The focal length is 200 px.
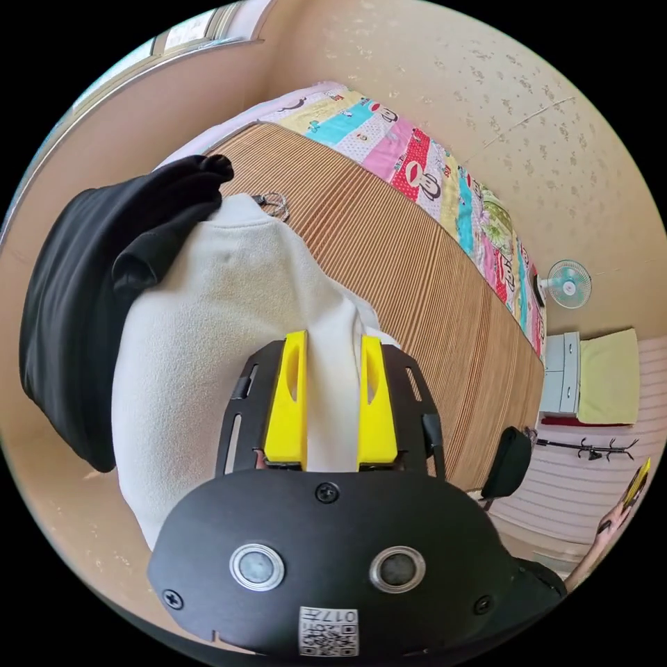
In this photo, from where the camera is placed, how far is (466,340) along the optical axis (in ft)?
1.982

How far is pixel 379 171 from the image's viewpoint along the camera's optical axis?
1.762ft

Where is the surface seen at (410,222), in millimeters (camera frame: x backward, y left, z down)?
(-549, -237, -384)

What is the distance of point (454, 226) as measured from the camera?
26.02 inches

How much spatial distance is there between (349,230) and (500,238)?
40.56 inches

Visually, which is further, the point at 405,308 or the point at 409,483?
the point at 405,308

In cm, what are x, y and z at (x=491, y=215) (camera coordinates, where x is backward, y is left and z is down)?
(-80.6, -92.3, -75.0)

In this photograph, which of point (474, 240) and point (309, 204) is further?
point (474, 240)

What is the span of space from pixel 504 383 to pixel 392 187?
0.959 m

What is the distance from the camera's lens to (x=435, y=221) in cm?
60.0

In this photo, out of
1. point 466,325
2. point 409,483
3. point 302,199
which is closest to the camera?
point 409,483

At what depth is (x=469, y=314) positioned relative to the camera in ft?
2.054

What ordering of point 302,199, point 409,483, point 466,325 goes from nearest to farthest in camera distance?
point 409,483
point 302,199
point 466,325

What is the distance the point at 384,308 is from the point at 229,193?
19.80 inches

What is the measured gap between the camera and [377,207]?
1.679 ft

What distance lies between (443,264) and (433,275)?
0.275 ft

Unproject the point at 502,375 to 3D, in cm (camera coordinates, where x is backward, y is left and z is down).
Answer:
(-70.9, -76.7, 16.3)

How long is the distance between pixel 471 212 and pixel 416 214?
1.805ft

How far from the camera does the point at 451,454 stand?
546mm

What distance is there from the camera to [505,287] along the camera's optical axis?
0.808 m

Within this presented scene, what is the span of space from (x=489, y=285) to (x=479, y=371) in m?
0.425

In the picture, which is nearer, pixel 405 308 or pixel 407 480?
pixel 407 480

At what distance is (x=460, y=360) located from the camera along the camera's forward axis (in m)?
0.583
